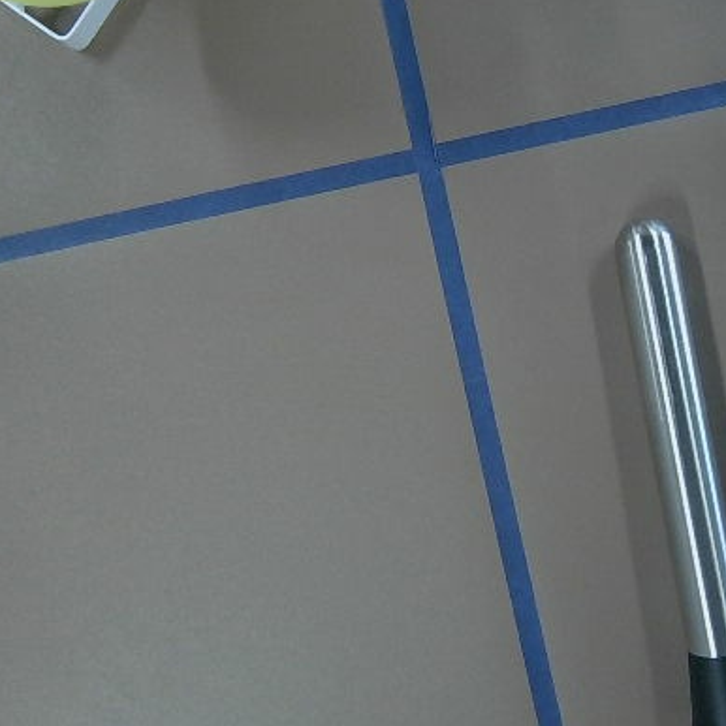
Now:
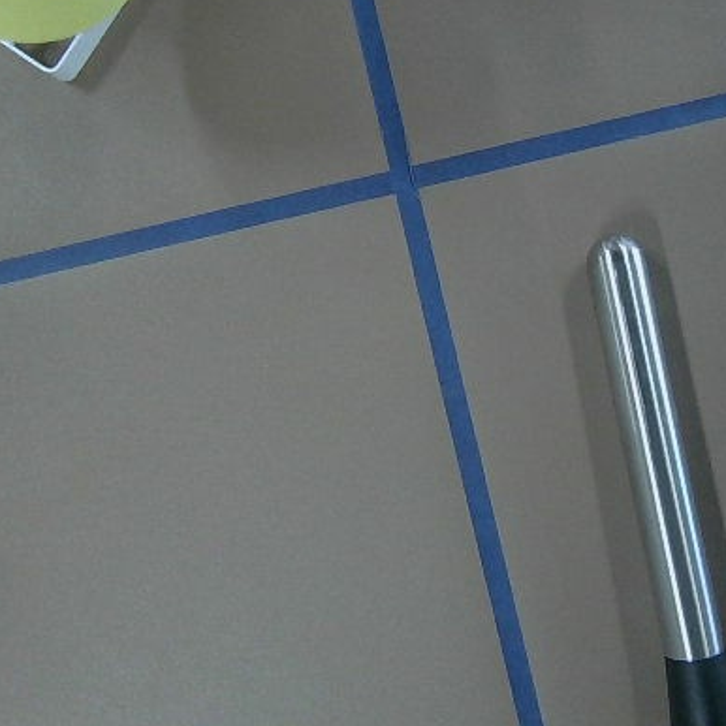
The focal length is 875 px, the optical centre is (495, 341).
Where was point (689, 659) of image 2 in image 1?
[713, 655]
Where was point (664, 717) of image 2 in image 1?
[687, 715]
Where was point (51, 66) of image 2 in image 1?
[63, 34]
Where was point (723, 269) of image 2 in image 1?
out of view
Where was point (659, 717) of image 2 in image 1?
[680, 713]
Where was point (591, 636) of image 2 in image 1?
[612, 630]
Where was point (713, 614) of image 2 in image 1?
out of view
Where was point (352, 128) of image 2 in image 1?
[374, 104]
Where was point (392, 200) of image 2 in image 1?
[414, 179]
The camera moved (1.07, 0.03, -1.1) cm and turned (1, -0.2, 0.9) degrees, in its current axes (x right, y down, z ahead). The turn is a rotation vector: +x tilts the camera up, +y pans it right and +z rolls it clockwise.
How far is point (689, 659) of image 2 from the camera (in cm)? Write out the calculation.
In image 1: (713, 655)
Lens distortion: small
With the camera's turn undone = (713, 655) rotated by (-1, 0.2, -0.9) degrees = (723, 669)
Shift in x = 723 − 689 = 34 px
Pixels from centre = 723 − 495 = 228 px
Depth = (focal length × move right − pixels from centre × move ahead) / shift = (875 × 1.07 − 228 × (-1.1)) / 34 = (936.25 − (-250.8)) / 34 = 1187.05 / 34 = 34.9 cm
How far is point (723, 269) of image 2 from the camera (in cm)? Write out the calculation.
In image 1: out of view, so can't triangulate
Depth ≈ 37.2 cm
